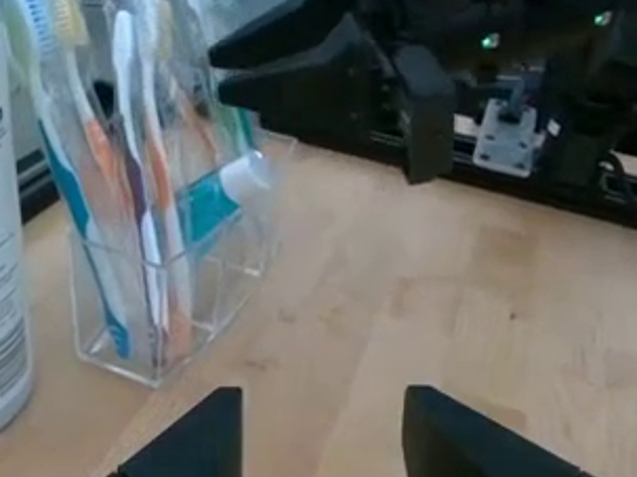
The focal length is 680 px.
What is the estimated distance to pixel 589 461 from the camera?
0.356 m

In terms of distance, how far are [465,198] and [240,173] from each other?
284mm

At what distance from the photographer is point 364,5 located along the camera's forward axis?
356 millimetres

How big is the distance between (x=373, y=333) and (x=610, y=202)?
29.5 centimetres

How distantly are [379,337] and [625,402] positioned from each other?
0.145 m

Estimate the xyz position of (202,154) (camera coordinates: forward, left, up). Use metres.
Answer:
(0.351, 0.060, 0.043)

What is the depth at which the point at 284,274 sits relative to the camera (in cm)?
46.0

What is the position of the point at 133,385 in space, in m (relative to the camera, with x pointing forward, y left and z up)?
(0.348, 0.098, -0.078)

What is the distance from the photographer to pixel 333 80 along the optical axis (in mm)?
333

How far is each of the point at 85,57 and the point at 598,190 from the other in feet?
1.545

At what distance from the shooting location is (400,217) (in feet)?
1.819

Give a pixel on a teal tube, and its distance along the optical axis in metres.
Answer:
[209, 200], 0.357 metres

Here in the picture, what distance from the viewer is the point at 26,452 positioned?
298 millimetres

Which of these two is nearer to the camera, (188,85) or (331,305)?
(188,85)

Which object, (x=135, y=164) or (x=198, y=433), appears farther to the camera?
(x=135, y=164)

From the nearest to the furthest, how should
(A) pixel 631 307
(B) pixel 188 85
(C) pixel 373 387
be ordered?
(B) pixel 188 85 < (C) pixel 373 387 < (A) pixel 631 307

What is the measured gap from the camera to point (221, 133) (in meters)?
0.363

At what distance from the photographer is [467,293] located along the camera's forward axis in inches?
18.79
